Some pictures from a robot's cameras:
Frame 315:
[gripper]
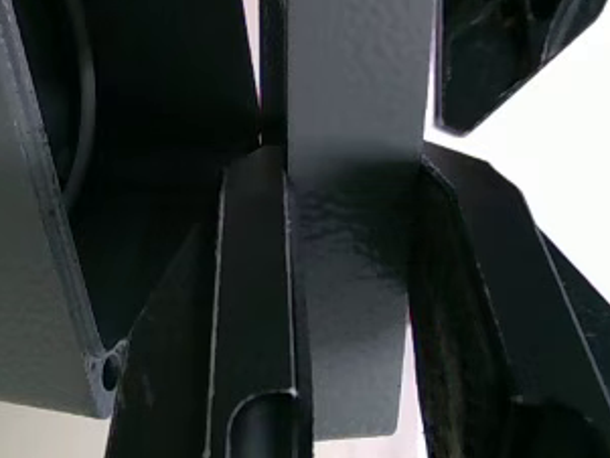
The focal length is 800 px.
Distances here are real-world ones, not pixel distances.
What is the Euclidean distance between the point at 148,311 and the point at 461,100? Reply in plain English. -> The straight-line distance between the point at 148,311 and the point at 461,100 is 8.8 cm.
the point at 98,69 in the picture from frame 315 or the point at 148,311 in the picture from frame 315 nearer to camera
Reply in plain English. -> Weighing the point at 98,69 in the picture from frame 315 against the point at 148,311 in the picture from frame 315 for camera distance, the nearer is the point at 148,311 in the picture from frame 315.
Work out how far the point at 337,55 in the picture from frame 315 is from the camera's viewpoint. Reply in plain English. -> From the look of it, the point at 337,55 in the picture from frame 315 is 8.2 cm from the camera.
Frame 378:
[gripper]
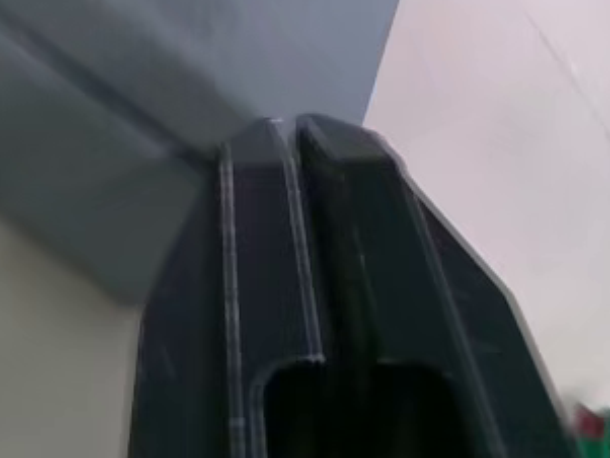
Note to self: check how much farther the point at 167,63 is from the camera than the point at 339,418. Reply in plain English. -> The depth offset of the point at 167,63 relative to the point at 339,418 is 4.3 cm.
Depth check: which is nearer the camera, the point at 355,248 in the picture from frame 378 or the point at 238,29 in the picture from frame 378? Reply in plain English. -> When the point at 355,248 in the picture from frame 378 and the point at 238,29 in the picture from frame 378 are compared by distance to the camera, the closer is the point at 355,248 in the picture from frame 378.
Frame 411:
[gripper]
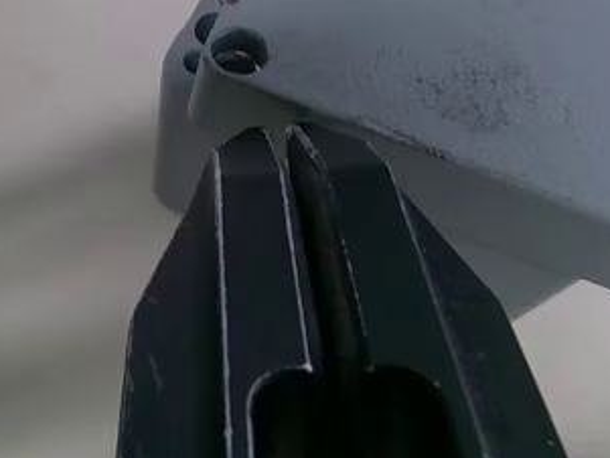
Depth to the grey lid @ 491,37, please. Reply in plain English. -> The grey lid @ 491,37 sits 10.8 cm from the camera.
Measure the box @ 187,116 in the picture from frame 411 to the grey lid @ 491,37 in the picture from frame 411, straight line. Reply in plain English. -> The 3D distance between the box @ 187,116 in the picture from frame 411 and the grey lid @ 491,37 in the picture from frame 411 comes to 4.3 cm.
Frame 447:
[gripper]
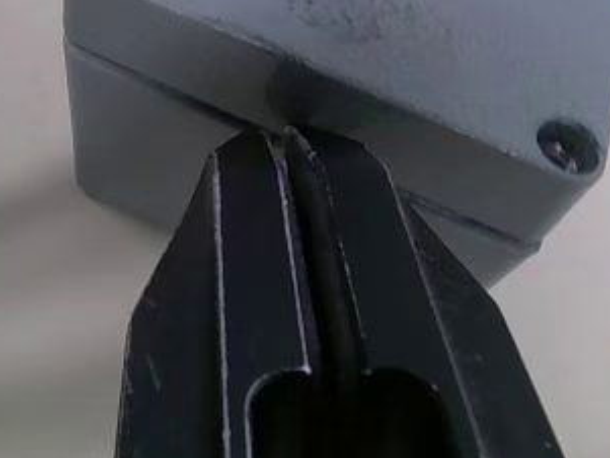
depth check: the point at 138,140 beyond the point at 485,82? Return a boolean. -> true
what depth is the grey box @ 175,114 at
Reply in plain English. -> Looking through the camera, the grey box @ 175,114 is about 10.5 cm away.
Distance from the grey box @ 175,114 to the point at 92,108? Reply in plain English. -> The vector from the point at 92,108 to the grey box @ 175,114 has a length of 1.5 cm.
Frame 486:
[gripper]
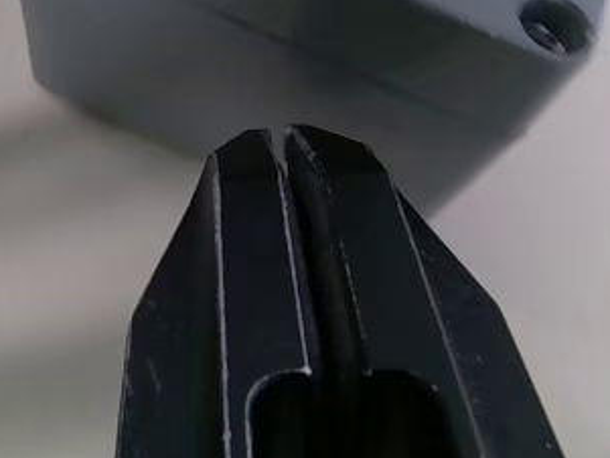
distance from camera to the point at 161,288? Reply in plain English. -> Looking through the camera, the point at 161,288 is about 7.0 cm away.
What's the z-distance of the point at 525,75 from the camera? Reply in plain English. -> The point at 525,75 lies at roughly 8.8 cm from the camera.
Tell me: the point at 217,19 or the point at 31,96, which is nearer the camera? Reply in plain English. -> Out of the point at 217,19 and the point at 31,96, closest to the camera is the point at 217,19.
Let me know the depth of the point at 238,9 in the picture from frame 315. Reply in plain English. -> The point at 238,9 in the picture from frame 315 lies at roughly 14.6 cm from the camera.
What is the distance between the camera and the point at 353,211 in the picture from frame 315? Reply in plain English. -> The camera is separated from the point at 353,211 in the picture from frame 315 by 9.0 cm.
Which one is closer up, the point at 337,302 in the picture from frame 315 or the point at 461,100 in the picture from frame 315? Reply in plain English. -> The nearer to the camera, of the point at 337,302 in the picture from frame 315 and the point at 461,100 in the picture from frame 315, is the point at 337,302 in the picture from frame 315.
